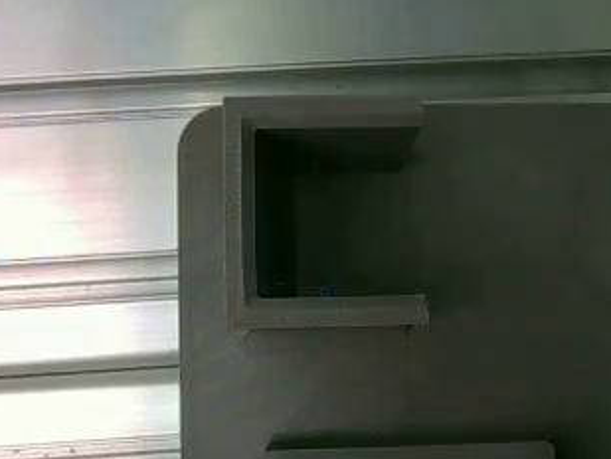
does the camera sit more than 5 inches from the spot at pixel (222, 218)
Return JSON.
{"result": true}
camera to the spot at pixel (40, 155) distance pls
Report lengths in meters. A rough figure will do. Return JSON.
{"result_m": 0.18}
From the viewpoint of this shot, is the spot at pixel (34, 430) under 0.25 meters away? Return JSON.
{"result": true}
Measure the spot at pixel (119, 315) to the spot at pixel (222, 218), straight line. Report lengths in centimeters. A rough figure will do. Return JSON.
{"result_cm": 3}
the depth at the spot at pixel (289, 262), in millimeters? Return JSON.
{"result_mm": 160}
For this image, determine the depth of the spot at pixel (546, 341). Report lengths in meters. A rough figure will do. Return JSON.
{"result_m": 0.16}
